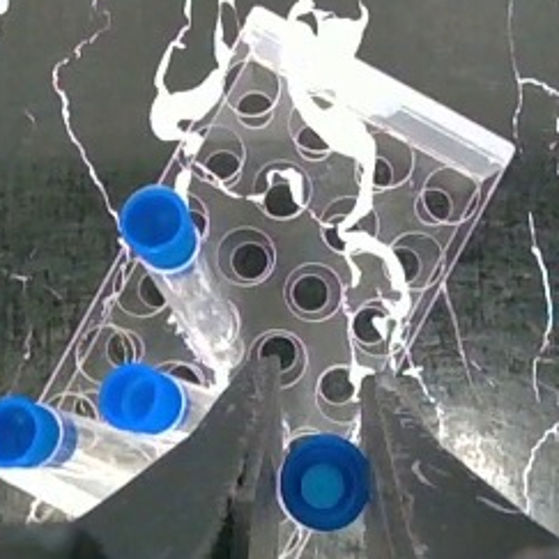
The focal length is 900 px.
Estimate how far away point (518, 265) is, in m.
0.260
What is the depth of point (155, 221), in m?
0.169
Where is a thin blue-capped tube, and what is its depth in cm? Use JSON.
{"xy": [157, 224], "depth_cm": 16.9}
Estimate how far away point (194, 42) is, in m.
0.258
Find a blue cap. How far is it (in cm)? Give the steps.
Position in the image: (325, 472)
Opposite edges: (324, 435), (324, 530)
Apparent size = 530 - 435 = 95 px
True size ≈ 1.3 cm
Depth = focal length × true size / apparent size = 900 × 1.3 / 95 = 12.3 cm
